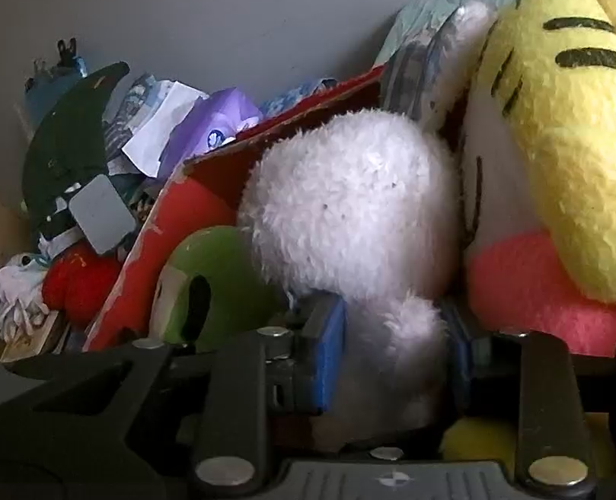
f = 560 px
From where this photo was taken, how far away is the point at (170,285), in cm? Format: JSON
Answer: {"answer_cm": 27.9}
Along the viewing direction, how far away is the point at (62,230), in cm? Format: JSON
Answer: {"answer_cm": 75.2}
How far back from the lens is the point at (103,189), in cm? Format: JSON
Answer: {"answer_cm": 62.7}
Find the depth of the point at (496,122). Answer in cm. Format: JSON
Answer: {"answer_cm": 14.1}
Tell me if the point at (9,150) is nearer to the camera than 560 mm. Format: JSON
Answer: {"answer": false}
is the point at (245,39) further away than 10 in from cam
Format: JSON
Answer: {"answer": true}
